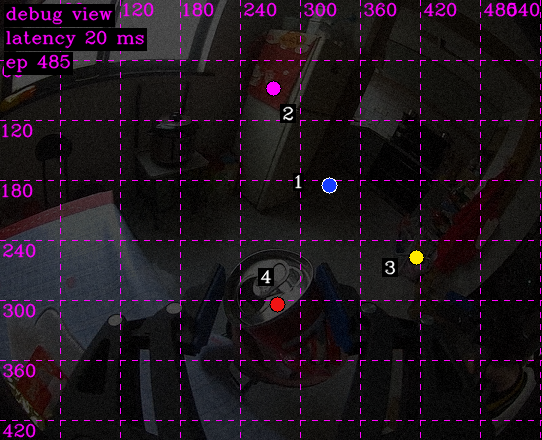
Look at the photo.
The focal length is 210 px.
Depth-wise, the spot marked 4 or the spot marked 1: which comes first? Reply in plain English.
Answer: It's the spot marked 4.
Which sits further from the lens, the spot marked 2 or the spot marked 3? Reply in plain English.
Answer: the spot marked 3
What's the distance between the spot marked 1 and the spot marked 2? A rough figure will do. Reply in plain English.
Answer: Around 5 feet.
